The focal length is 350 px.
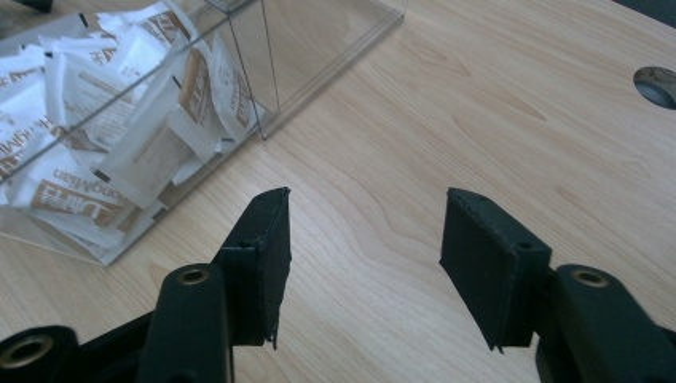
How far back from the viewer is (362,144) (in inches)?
10.42

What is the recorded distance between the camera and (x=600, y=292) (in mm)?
62

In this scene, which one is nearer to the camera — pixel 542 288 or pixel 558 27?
pixel 542 288

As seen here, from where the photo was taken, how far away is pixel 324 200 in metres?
0.243

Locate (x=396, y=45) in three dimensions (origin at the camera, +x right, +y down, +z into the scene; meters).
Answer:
(0.053, -0.132, 0.312)

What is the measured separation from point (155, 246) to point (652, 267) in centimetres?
32.8

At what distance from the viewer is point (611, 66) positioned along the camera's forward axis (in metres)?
0.307

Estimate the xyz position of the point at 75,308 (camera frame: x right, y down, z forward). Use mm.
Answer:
(-159, 71, 208)

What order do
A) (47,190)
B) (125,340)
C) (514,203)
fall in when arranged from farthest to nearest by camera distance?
1. (514,203)
2. (47,190)
3. (125,340)

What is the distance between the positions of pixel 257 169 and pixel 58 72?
123 mm

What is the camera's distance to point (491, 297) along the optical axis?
7.8 cm

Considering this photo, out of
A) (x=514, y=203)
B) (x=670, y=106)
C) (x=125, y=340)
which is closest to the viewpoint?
(x=125, y=340)

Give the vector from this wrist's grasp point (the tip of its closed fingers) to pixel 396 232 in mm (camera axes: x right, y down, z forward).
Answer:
(31, 21, 122)

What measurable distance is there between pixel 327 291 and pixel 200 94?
5.65 inches

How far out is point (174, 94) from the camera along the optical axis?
0.195 metres

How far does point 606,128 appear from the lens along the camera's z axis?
27.7cm

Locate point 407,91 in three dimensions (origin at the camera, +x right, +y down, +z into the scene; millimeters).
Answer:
(58, -83, 288)

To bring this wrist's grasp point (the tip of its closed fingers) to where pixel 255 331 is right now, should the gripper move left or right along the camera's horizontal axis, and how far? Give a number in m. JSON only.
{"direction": "left", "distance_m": 0.027}

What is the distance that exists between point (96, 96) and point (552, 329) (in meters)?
0.228

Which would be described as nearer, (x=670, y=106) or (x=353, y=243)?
(x=353, y=243)

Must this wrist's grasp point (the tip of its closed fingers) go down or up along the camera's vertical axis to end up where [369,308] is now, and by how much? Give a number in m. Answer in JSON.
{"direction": "down", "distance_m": 0.066}

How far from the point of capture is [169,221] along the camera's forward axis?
0.234 metres

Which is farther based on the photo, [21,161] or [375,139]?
[375,139]

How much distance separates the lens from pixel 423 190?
24.9 cm

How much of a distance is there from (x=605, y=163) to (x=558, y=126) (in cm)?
4.3

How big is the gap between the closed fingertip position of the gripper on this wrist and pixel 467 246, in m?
0.035

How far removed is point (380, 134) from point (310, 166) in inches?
2.39
